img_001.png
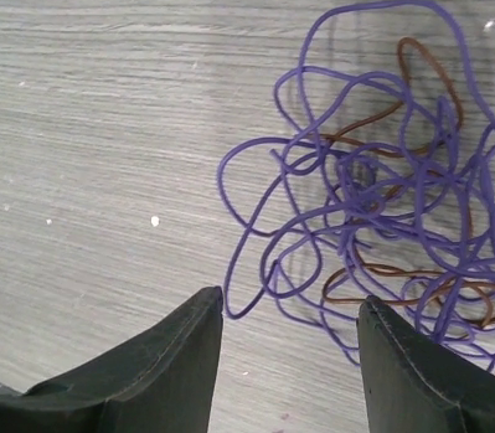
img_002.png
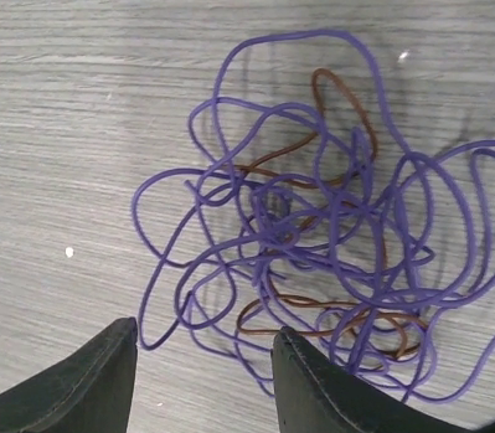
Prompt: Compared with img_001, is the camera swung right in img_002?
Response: yes

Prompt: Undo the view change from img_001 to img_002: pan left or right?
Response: left

